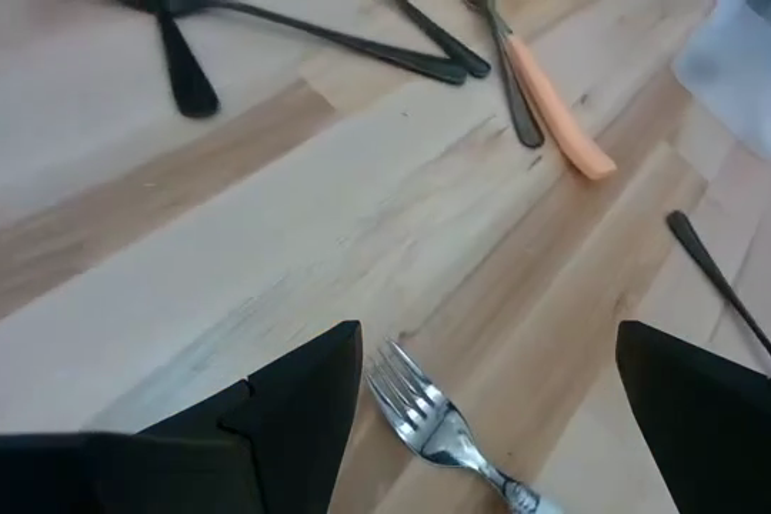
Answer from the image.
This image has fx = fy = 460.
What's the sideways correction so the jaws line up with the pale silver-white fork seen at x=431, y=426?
0.7 in left
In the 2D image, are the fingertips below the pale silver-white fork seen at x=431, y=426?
no
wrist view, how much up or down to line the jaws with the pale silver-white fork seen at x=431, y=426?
2.6 in down
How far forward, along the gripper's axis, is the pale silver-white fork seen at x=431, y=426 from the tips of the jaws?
1.9 in
